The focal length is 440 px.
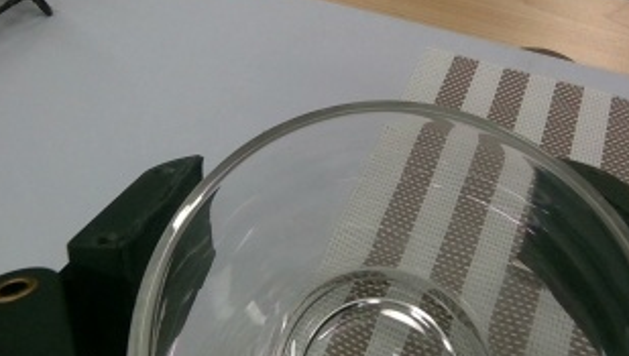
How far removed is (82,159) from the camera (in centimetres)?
19.0

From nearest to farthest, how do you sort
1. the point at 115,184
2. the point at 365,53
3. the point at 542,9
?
the point at 115,184, the point at 365,53, the point at 542,9

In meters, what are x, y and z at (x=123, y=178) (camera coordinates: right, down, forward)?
(-0.077, 0.000, 0.183)

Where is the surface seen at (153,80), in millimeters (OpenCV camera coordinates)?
(-76, -47, 210)

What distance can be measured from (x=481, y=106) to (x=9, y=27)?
25.0cm

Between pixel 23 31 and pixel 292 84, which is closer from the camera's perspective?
pixel 292 84

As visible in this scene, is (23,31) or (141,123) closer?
(141,123)

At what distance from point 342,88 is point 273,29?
0.179ft

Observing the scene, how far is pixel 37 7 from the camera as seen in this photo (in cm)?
25.0

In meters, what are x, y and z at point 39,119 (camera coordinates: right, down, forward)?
(-0.125, -0.027, 0.204)

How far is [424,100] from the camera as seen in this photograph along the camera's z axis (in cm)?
18.8

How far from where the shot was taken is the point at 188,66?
213 millimetres

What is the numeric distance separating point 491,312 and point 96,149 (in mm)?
166

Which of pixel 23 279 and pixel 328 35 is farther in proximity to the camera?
pixel 328 35

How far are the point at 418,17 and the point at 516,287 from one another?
17.6cm

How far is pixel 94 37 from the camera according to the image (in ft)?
0.76

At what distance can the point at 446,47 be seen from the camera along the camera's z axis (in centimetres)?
20.2

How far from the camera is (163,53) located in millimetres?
219

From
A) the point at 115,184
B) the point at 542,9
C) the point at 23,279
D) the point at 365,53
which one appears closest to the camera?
the point at 23,279

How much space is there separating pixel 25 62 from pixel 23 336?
21.7 cm

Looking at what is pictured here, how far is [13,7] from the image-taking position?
252 mm

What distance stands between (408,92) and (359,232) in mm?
80

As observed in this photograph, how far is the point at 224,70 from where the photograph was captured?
0.21 metres
